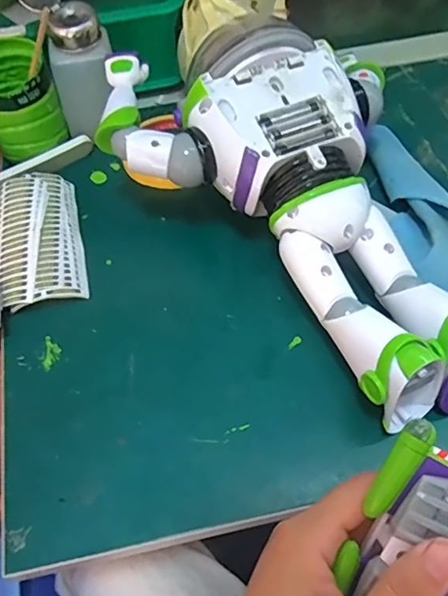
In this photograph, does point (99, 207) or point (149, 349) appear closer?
point (149, 349)

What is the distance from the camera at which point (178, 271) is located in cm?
39.2

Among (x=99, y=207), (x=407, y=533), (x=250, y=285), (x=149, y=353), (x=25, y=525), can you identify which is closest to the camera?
(x=407, y=533)

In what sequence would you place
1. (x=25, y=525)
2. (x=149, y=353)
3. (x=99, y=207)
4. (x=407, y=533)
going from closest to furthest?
(x=407, y=533), (x=25, y=525), (x=149, y=353), (x=99, y=207)

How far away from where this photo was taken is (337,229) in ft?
1.130

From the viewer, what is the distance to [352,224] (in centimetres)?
34.7

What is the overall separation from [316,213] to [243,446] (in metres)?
0.159

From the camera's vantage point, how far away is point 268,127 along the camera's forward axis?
1.149 ft

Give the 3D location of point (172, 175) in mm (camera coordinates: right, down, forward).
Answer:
(-37, -86, 364)

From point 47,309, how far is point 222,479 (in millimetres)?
176

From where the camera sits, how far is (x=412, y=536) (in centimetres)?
19.0

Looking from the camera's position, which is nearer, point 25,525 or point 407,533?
point 407,533

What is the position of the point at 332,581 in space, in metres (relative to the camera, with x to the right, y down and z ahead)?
(0.042, 0.111, 0.193)

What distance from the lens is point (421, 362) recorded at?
280mm

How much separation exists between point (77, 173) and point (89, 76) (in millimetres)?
79

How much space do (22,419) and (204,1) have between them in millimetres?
357

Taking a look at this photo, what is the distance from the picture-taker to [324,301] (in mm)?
333

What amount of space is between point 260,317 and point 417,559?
208 millimetres

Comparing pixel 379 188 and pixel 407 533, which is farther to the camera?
pixel 379 188

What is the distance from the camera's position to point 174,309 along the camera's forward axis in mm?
370

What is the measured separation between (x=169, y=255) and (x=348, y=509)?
249 mm

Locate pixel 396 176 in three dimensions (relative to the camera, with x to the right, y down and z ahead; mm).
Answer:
(139, -97, 421)

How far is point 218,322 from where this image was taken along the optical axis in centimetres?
36.5
